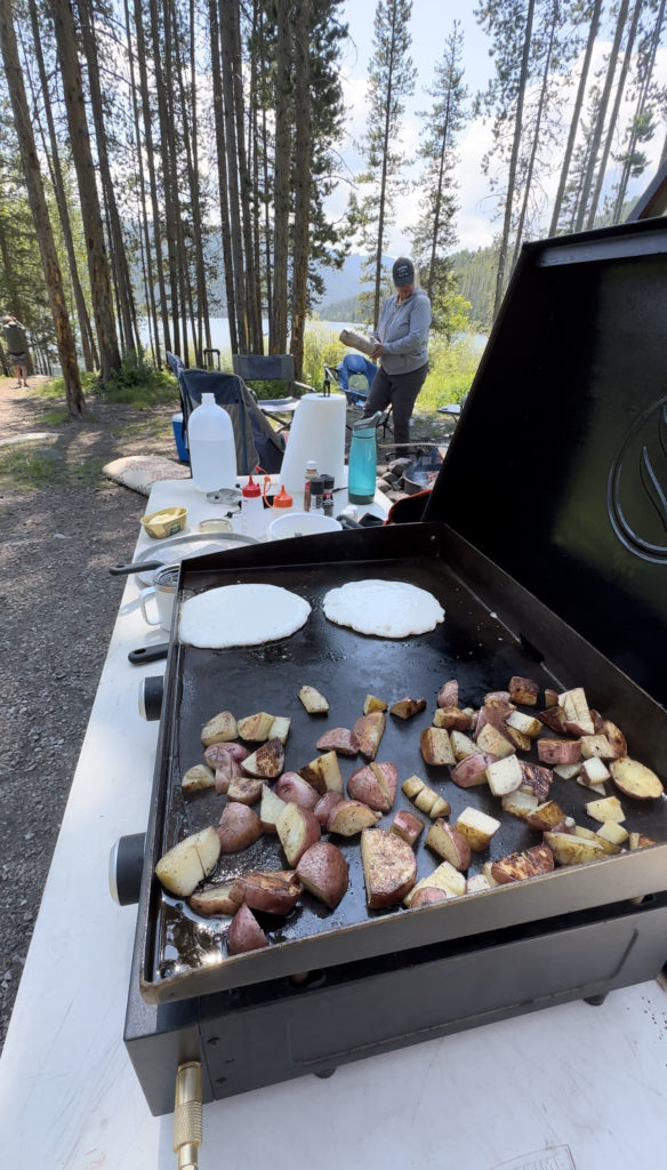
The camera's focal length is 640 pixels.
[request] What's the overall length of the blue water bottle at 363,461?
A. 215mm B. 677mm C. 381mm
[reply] A
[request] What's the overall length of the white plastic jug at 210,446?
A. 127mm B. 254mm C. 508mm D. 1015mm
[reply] B
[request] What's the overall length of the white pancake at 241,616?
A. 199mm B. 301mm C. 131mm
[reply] A
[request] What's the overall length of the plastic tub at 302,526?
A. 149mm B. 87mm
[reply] A
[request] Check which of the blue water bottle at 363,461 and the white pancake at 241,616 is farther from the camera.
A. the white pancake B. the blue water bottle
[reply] B
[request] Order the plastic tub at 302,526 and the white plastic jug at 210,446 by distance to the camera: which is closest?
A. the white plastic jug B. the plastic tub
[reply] B
